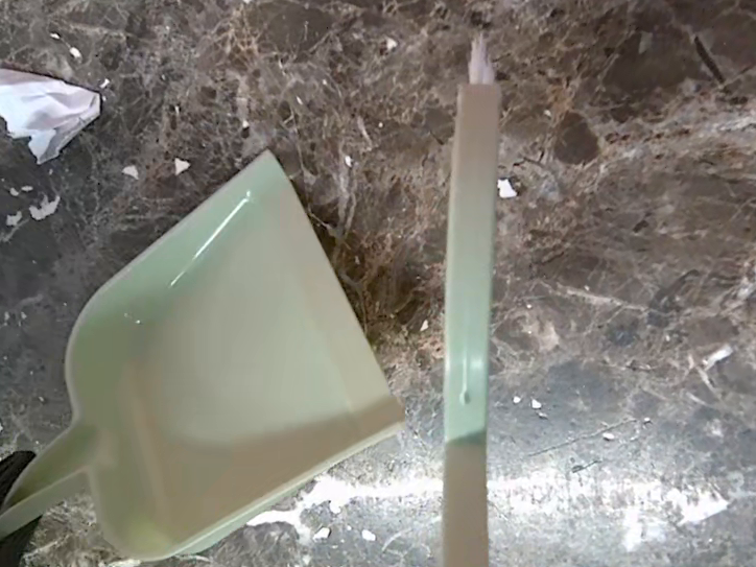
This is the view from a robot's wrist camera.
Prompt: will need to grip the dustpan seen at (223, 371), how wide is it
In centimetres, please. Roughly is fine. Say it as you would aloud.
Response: Fifteen centimetres.

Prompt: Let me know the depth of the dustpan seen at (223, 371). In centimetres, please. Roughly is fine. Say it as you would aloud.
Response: Thirty-one centimetres.

